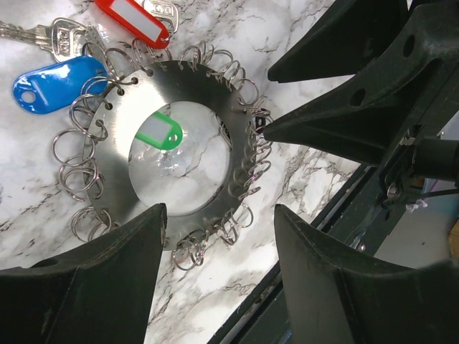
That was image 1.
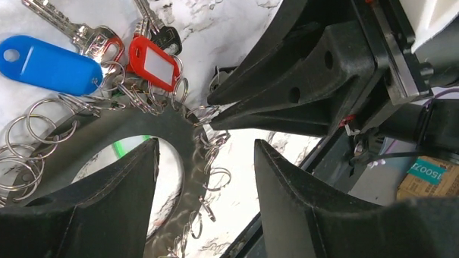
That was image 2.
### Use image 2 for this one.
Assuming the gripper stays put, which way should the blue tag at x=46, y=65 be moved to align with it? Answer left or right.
right

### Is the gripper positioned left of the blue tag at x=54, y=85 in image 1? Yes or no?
No

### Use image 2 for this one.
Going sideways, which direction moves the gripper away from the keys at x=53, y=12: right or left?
right

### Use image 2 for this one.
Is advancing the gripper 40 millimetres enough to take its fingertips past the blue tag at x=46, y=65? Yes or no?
Yes

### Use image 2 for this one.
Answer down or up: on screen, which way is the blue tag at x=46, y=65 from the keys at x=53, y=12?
down

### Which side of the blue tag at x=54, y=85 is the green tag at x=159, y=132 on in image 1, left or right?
right

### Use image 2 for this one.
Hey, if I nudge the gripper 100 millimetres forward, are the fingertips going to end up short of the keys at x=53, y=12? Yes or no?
No

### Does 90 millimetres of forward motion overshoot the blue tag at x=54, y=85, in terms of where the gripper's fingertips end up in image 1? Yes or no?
Yes

